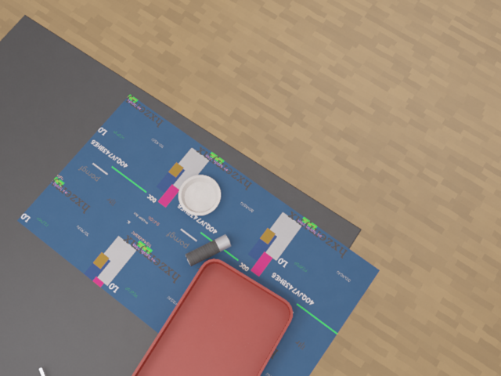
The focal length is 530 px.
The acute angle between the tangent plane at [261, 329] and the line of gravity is 90 degrees.
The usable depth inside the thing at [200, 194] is 1 centimeter.
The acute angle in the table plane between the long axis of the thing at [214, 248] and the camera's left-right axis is 27 degrees.
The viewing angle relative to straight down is 17 degrees.
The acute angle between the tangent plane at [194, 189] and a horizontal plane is 0 degrees.
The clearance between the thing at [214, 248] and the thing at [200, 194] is 4 centimeters.
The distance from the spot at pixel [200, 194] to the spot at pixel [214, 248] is 10 centimeters.
